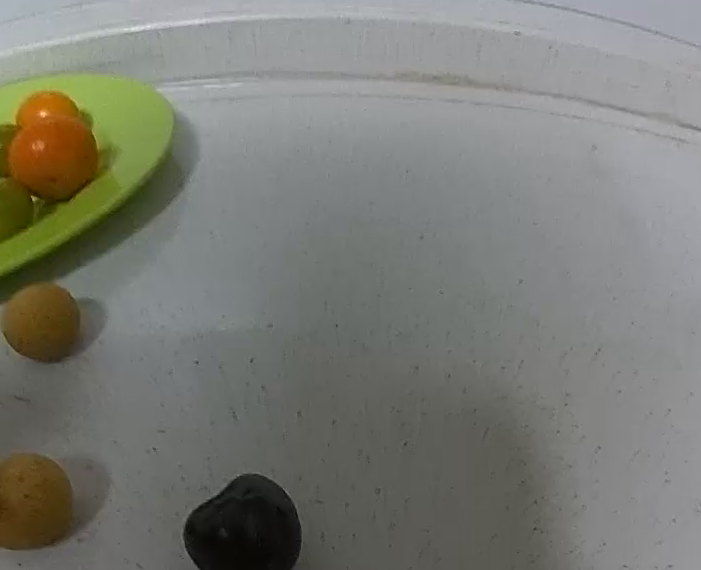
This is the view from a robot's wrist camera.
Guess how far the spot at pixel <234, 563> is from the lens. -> 5.0 inches
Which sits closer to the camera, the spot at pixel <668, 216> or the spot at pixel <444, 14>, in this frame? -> the spot at pixel <668, 216>
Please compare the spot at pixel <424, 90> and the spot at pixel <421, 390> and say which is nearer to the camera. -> the spot at pixel <421, 390>
